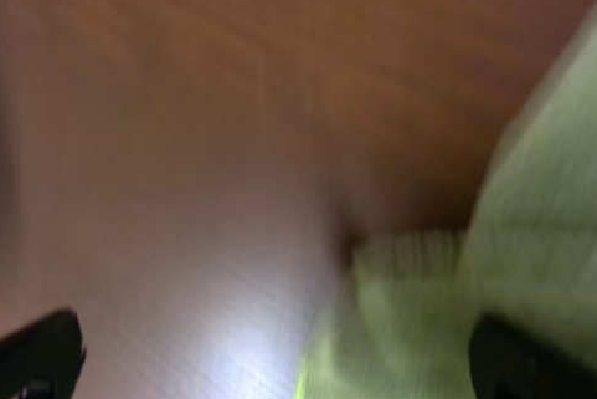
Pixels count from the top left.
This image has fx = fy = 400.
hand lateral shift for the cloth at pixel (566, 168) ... Right: 93 mm
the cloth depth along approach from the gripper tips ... 47 mm
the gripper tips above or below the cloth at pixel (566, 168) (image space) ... Below
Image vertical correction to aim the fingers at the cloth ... Up
